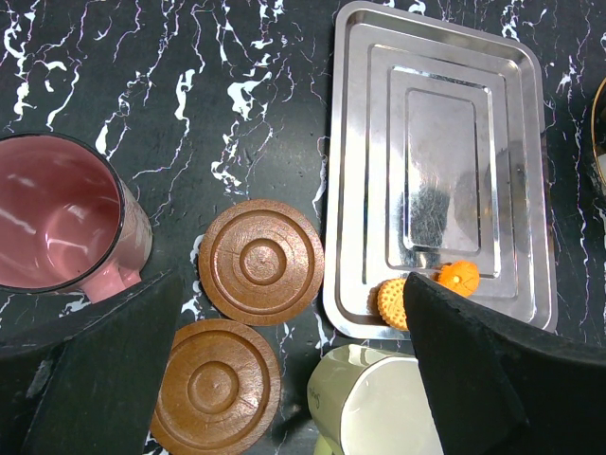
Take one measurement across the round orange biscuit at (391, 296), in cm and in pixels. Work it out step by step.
Real size ≈ 4.1 cm
Edge pixels: (390, 279), (393, 326)
Size in the image = √((393 - 390)² + (326 - 279)²) = 47 px
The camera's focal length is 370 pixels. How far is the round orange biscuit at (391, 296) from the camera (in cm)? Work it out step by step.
Distance = focal length × real size / size in the image = 370 × 4.1 / 47 = 32.3 cm
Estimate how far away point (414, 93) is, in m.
0.400
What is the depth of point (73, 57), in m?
0.323
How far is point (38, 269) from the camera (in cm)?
25.9
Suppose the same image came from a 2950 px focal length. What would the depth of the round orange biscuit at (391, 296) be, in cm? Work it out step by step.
Distance = focal length × real size / size in the image = 2950 × 4.1 / 47 = 257.3 cm
